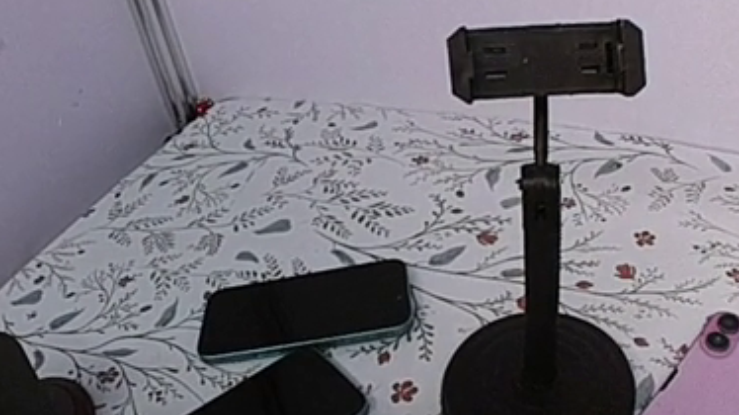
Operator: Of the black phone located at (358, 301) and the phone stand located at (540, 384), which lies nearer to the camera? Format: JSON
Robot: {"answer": "phone stand"}
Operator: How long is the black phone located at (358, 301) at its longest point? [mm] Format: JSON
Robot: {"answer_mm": 144}
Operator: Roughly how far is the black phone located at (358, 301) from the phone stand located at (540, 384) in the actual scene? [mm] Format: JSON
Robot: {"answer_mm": 142}
